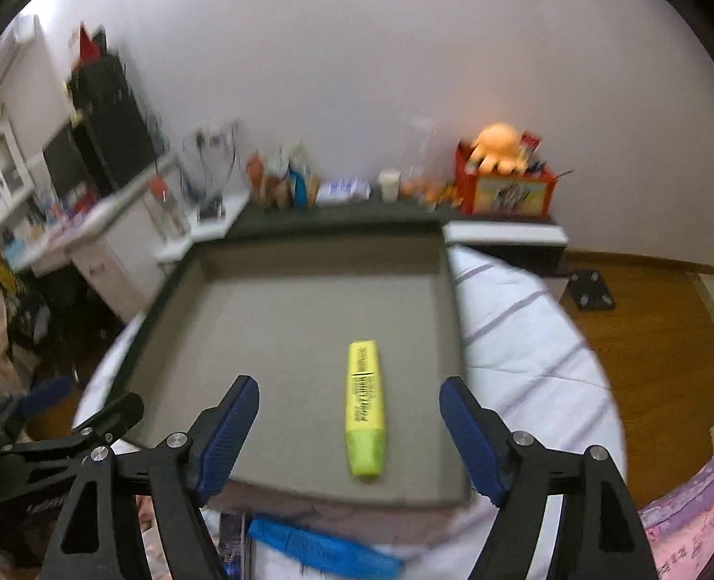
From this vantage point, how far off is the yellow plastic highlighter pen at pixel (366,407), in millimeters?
192 mm.
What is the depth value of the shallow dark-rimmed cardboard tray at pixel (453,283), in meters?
0.212 m.
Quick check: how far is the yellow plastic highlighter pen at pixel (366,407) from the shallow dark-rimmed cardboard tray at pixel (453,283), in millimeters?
110 mm.
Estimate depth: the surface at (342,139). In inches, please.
38.7 in.
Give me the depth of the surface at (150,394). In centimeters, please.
22.2 cm.
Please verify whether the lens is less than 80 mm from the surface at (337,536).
Nope.
